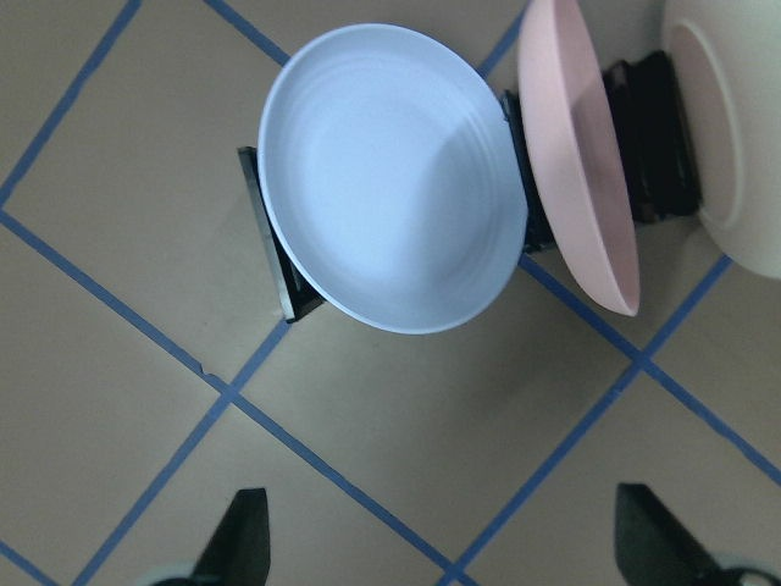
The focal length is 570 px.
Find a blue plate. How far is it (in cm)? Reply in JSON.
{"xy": [391, 184], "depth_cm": 39.5}
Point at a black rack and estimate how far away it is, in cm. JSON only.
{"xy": [271, 256], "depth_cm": 37.7}
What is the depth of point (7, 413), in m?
0.472
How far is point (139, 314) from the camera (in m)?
0.460
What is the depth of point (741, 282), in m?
0.455
